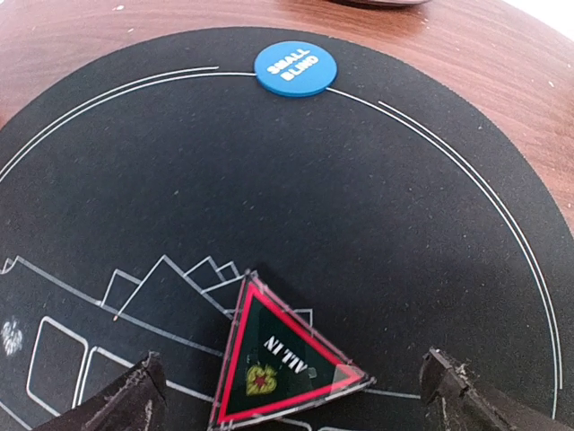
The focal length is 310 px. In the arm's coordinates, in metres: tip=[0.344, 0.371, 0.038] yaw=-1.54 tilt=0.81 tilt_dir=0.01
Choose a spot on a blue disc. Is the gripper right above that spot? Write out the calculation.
Blue disc: pixel (293, 69)
Going straight down, the gripper lands at: (295, 370)
Gap right in the image ≈ 0.002 m
Gap up in the image ≈ 0.157 m
Image right, in the arm's axes = (cos(yaw), sin(yaw)) = (cos(-1.54), sin(-1.54)) = (0.031, -1.000)
Image up, in the arm's axes = (-sin(yaw), cos(yaw)) = (1.000, 0.031)
Move = gap right × image right + gap up × image up = 0.002 × (0.031, -1.000) + 0.157 × (1.000, 0.031) = (0.157, 0.003) m
Target = tip + move = (0.344, 0.371) + (0.157, 0.003) = (0.501, 0.374) m
Length of the move = √(0.157² + 0.003²) = 0.157 m
Lined up (within 0.02 m)? 0.157 ≥ 0.02, so no
